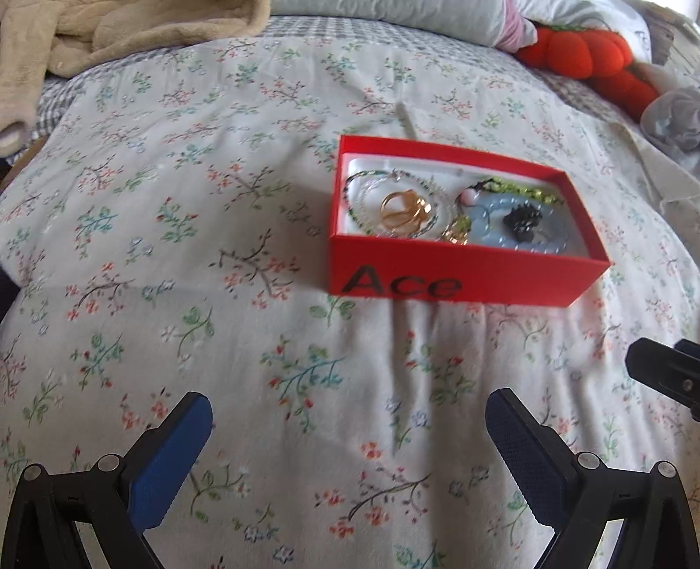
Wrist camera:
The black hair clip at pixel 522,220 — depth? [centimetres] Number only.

18.0

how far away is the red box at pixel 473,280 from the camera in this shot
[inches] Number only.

7.1

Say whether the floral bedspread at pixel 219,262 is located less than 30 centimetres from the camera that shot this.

yes

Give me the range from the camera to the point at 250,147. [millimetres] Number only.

269

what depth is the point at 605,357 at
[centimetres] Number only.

18.4

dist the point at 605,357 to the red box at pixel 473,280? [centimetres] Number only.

13.5

